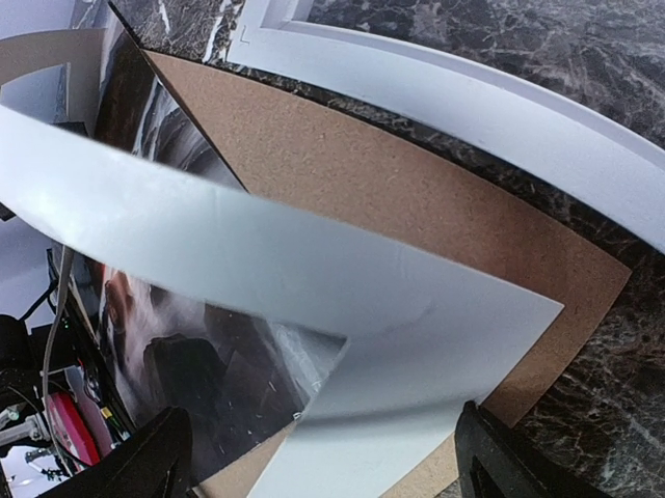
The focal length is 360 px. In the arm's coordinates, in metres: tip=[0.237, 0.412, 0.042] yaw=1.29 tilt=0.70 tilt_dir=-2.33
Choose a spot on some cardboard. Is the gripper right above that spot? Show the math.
Cardboard: at (301, 155)
Going straight down, the gripper lands at: (352, 407)
Offset right in the image: about -0.029 m
Offset up in the image: about 0.079 m
Image right, in the arm's axes = (cos(yaw), sin(yaw)) = (cos(1.29), sin(1.29)) = (0.277, 0.961)
Image up, in the arm's axes = (-sin(yaw), cos(yaw)) = (-0.961, 0.277)
Move = offset right * image right + offset up * image up = -0.029 * (0.277, 0.961) + 0.079 * (-0.961, 0.277) = (-0.084, -0.006) m
Goal = tip + move = (0.237, 0.412) + (-0.084, -0.006) = (0.153, 0.406) m
Length of the move = sqrt((-0.084)^2 + (-0.006)^2) = 0.084 m
Lined up (within 0.02 m)? 0.084 >= 0.02, so no
